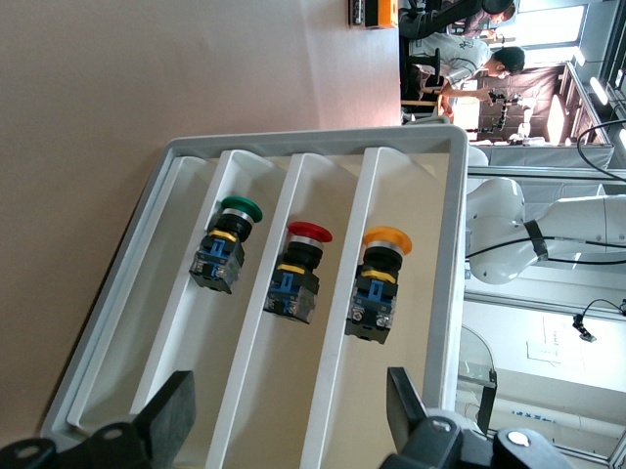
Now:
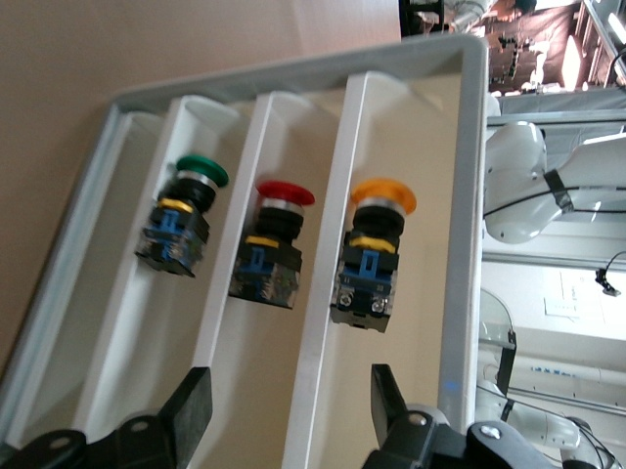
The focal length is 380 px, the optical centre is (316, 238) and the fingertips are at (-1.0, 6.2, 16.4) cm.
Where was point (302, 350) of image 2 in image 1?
[323, 352]
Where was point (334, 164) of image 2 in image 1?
[352, 214]
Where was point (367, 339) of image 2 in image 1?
[369, 349]
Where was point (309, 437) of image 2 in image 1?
[324, 433]
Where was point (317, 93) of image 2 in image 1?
[339, 156]
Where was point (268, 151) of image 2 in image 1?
[297, 198]
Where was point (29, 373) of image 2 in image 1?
[89, 365]
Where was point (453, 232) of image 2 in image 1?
[439, 270]
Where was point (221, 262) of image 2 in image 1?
[259, 282]
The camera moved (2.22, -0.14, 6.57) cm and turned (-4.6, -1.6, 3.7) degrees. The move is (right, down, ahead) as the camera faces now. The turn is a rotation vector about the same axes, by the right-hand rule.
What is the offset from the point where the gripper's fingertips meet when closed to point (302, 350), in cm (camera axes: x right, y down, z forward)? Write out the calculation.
Same point in image 1: (323, 352)
Lens distortion: small
With the camera's turn undone = (323, 352) rotated by (4.6, 1.6, -3.7) degrees = (340, 319)
Disparity in x = 340 − 302 = 38 px
Pixels from centre = 340 − 316 = 24 px
Depth = (focal length × move right − pixels from centre × move ahead) ÷ disparity = (380 × 2.22 − 24 × 6.57) ÷ 38 = (843.6 − 157.68) ÷ 38 = 685.92 ÷ 38 = 18.1 cm
Right of the camera = (x − centre x) × depth ÷ focal length = (302 − 316) × 18.1 ÷ 380 = -0.7 cm
Down from the camera = (y − centre y) × depth ÷ focal length = (350 − 238) × 18.1 ÷ 380 = 5.3 cm
Offset = (right, down, depth) − fingertips = (-0.7, 5.3, 18.1) − (-1.0, 6.2, 16.4) = (0.3, -0.9, 1.7) cm
Between the fingers? no
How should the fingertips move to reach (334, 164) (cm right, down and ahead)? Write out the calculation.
Same point in image 1: (352, 214)
Lens distortion: small
With the camera's turn undone = (352, 214) rotated by (4.6, 1.6, -3.7) degrees = (360, 180)
Disparity in x = 360 − 334 = 26 px
Pixels from centre = 360 − 316 = 44 px
Depth = (focal length × move right − pixels from centre × move ahead) ÷ disparity = (380 × 2.22 − 44 × 6.57) ÷ 26 = (843.6 − 289.08) ÷ 26 = 554.52 ÷ 26 = 21.3 cm
Right of the camera = (x − centre x) × depth ÷ focal length = (334 − 316) × 21.3 ÷ 380 = 1.0 cm
Down from the camera = (y − centre y) × depth ÷ focal length = (164 − 238) × 21.3 ÷ 380 = -4.1 cm
Offset = (right, down, depth) − fingertips = (1.0, -4.1, 21.3) − (-1.0, 6.2, 16.4) = (2.0, -10.3, 4.9) cm
Between the fingers? no
